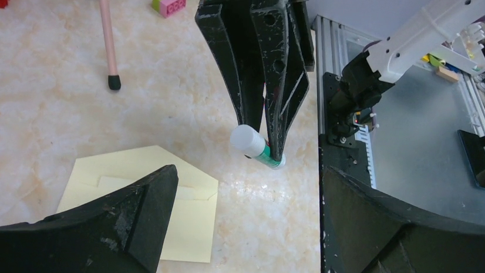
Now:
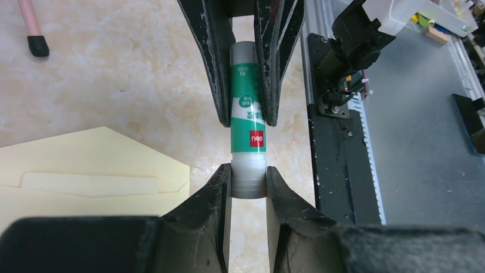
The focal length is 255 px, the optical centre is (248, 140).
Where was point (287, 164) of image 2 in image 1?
[297, 184]
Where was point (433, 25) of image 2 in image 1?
[444, 65]
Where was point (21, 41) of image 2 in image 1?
[102, 77]
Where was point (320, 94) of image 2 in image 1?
[331, 126]
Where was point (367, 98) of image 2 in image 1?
[373, 131]
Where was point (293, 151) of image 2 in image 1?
[304, 173]
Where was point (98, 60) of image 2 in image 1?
[154, 92]
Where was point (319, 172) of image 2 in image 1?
[324, 193]
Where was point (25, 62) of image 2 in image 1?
[104, 93]
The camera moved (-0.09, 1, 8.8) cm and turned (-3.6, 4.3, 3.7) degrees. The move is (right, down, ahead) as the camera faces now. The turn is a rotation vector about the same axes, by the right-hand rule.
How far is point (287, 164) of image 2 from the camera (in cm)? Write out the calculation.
In image 1: (297, 184)
Lens distortion: small
Without the rotation = (297, 184) rotated by (3.6, -4.3, -3.7) degrees = (279, 165)
Shift in x = 279 - 287 = -8 px, too small to triangulate
Depth: about 40.5 cm
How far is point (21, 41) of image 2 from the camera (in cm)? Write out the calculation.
In image 1: (102, 77)
Lens distortion: small
Without the rotation = (102, 77) rotated by (3.6, -4.3, -3.7) degrees = (68, 67)
Shift in x = 68 - 21 = 47 px
Pixels from centre = 68 - 248 = -180 px
Depth = (focal length * move right - pixels from centre * move ahead) / shift = (255 * (-0.09) - (-180) * 8.8) / 47 = (-22.95 - (-1584)) / 47 = 1561.05 / 47 = 33.2 cm
